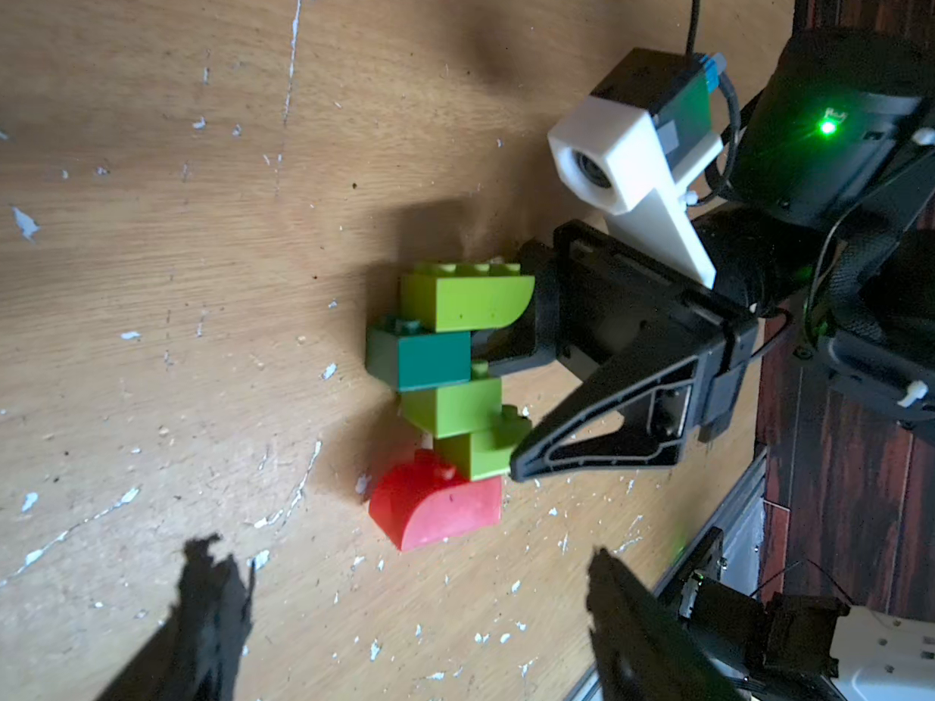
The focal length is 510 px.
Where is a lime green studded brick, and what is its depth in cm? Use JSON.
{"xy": [453, 296], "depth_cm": 20.8}
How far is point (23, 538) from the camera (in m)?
0.14
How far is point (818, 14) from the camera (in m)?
0.61
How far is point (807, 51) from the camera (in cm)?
19.6
